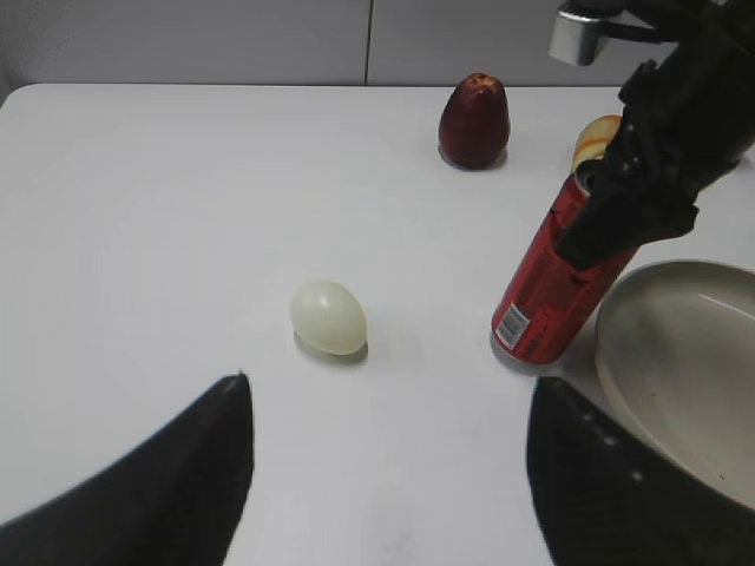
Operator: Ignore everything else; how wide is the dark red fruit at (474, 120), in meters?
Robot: 0.064 meters.
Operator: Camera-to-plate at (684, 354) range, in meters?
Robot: 0.400 meters.
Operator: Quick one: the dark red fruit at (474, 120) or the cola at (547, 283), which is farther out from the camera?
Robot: The dark red fruit.
